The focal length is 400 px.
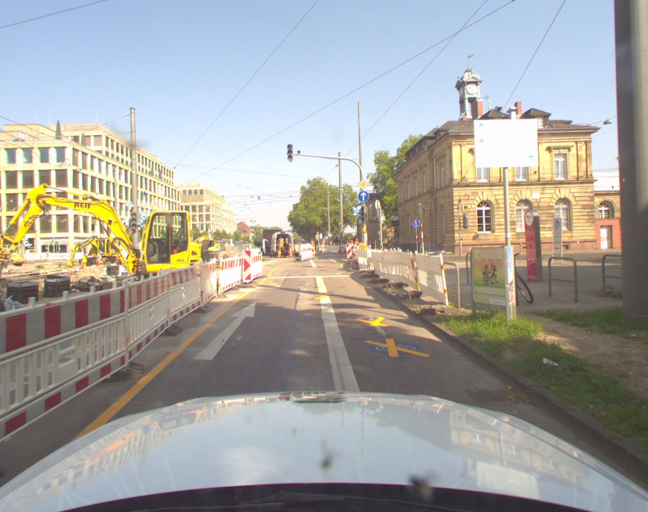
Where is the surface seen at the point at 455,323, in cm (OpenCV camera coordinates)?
(205, 104, 648)

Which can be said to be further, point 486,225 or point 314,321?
point 486,225

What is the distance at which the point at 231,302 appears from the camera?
997 centimetres

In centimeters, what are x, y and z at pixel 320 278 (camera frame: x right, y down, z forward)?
(-18, 88, 1611)

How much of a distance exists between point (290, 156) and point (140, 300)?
1627cm

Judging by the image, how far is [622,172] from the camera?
6.10 metres

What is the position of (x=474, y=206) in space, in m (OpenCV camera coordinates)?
(12.68, -4.19, 34.69)

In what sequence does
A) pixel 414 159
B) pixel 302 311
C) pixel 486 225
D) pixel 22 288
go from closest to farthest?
pixel 302 311
pixel 22 288
pixel 486 225
pixel 414 159

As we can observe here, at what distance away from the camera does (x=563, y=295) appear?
894 cm

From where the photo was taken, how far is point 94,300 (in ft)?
12.8

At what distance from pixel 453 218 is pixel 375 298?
26832 mm

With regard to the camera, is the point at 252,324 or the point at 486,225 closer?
the point at 252,324

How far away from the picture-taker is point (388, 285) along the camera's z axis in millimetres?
12092

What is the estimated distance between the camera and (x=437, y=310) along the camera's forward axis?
7804mm

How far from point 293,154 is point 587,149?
1119 inches

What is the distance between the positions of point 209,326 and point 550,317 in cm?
578

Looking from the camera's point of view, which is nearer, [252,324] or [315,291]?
[252,324]

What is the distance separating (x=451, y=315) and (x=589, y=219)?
3480cm

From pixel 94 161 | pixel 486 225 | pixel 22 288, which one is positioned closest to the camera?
pixel 22 288

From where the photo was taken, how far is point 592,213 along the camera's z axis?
3511 centimetres

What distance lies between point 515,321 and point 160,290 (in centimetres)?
535

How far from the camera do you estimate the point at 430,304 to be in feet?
26.1

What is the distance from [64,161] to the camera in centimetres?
6388
